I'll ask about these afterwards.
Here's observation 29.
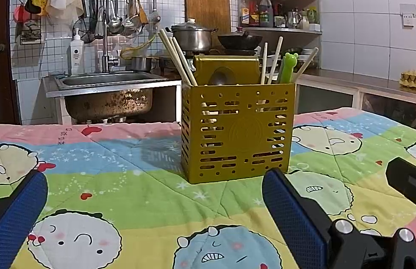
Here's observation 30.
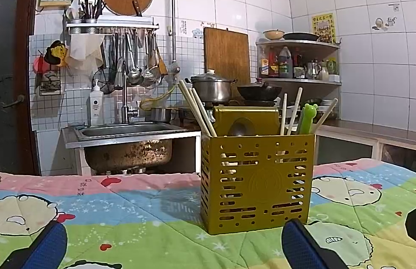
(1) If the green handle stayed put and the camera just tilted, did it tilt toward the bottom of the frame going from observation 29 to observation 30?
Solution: No.
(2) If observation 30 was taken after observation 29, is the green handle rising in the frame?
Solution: No.
